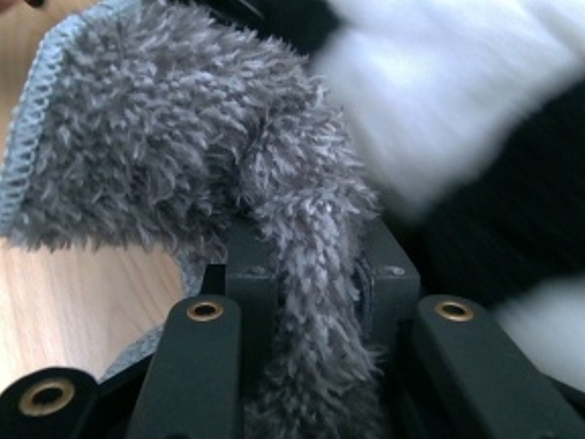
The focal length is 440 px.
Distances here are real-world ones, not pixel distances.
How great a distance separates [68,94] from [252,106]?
0.04m

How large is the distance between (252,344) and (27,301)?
121 mm

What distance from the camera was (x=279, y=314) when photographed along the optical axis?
0.08 meters

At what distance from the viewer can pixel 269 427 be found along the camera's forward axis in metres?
0.07

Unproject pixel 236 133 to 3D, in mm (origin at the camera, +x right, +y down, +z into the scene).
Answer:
(-12, -18, 92)

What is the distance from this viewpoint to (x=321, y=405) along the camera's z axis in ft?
0.24

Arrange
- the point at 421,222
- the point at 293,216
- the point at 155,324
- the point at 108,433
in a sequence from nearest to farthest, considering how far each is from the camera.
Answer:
the point at 108,433 → the point at 293,216 → the point at 421,222 → the point at 155,324

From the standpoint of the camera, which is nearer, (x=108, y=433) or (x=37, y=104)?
(x=108, y=433)

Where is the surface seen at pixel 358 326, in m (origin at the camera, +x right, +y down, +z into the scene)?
(0.012, 0.019, 0.080)

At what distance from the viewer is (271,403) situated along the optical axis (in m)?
0.07

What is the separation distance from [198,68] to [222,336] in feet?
0.19

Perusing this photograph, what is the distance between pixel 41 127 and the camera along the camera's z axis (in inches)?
3.48

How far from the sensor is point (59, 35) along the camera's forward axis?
0.291ft

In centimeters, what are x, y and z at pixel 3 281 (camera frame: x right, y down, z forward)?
(-10.9, 2.3, 16.0)

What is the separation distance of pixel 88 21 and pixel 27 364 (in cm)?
12.0

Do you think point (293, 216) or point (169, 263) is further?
point (169, 263)

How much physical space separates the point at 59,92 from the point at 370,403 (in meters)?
0.09

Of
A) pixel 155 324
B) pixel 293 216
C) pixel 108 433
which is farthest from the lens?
pixel 155 324

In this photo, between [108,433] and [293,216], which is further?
[293,216]

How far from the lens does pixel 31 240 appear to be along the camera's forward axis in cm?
9.2

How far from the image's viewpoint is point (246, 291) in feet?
0.25

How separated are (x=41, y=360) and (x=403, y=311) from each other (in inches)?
5.18

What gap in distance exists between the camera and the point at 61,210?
9.2cm
